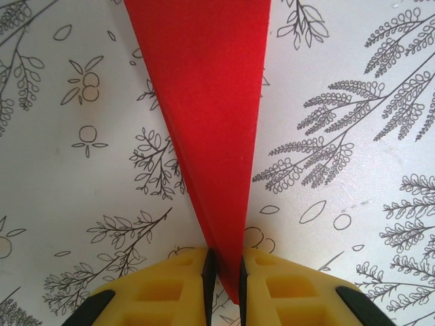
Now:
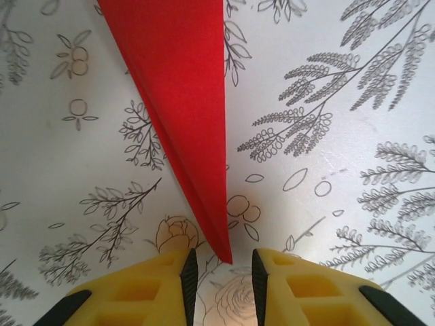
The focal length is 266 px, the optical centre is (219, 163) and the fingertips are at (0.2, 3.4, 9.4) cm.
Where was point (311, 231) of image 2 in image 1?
[329, 266]
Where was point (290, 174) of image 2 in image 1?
[307, 206]
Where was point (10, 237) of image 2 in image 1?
[15, 264]
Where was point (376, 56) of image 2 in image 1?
[402, 84]
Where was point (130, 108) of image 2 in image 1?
[141, 135]
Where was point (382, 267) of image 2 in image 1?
[405, 306]
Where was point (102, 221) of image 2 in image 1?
[109, 250]
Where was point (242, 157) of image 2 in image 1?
[257, 188]
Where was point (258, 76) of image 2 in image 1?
[276, 105]
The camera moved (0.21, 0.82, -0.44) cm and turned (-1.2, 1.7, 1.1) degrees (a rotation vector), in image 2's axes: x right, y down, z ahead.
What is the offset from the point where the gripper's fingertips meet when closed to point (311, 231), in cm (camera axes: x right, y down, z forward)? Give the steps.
Match in image 1: (329, 266)
Lens distortion: small
Corrected for the turn = (329, 266) rotated by (1.2, -1.7, -1.1) degrees = (321, 256)
Shift in y = 256 - 231 = 25 px
Pixels from centre = 256 - 163 = 93 px
Depth = (focal length × move down - pixels from centre × move ahead) / shift = (266 × 0.82 - 93 × (-0.44)) / 25 = (218.12 - (-40.92)) / 25 = 259.04 / 25 = 10.4 cm
Right of the camera = (x - centre x) × depth / focal length = (311 - 219) × 10.4 / 266 = 3.6 cm
Down from the camera = (y - centre y) × depth / focal length = (231 - 163) × 10.4 / 266 = 2.7 cm
Offset = (right, down, depth) - fingertips = (3.6, 2.7, 10.4) - (0.2, 3.4, 9.4) = (3.4, -0.7, 1.0) cm
If I closed now, would that point be between the fingertips? maybe
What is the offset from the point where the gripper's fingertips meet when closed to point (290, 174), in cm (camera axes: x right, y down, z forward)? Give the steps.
Match in image 1: (307, 206)
Lens distortion: small
Corrected for the turn = (307, 206) rotated by (1.2, -1.7, -1.1) degrees = (299, 198)
Shift in y = 198 - 174 = 24 px
Pixels from centre = 198 - 163 = 35 px
Depth = (focal length × move down - pixels from centre × move ahead) / shift = (266 × 0.82 - 35 × (-0.44)) / 24 = (218.12 - (-15.4)) / 24 = 233.52 / 24 = 9.7 cm
Right of the camera = (x - centre x) × depth / focal length = (290 - 219) × 9.7 / 266 = 2.6 cm
Down from the camera = (y - centre y) × depth / focal length = (174 - 163) × 9.7 / 266 = 0.4 cm
Offset = (right, down, depth) - fingertips = (2.6, 0.4, 9.7) - (0.2, 3.4, 9.4) = (2.4, -3.0, 0.3) cm
If I closed now, would that point be between the fingertips? no
